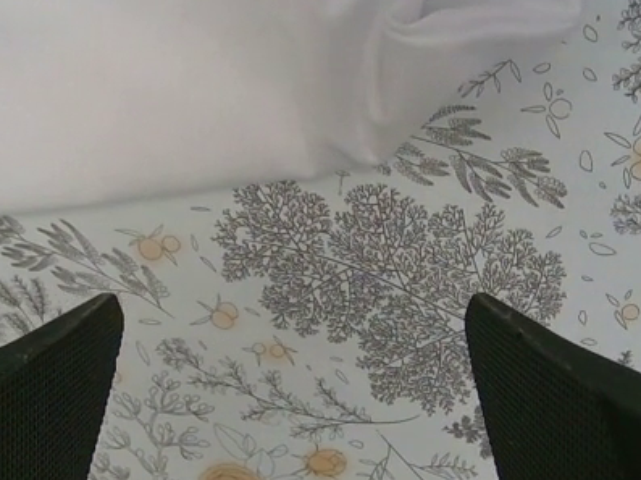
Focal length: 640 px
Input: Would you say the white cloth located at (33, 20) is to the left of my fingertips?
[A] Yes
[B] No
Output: A
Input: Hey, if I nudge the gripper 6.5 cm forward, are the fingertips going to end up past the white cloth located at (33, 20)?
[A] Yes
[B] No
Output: B
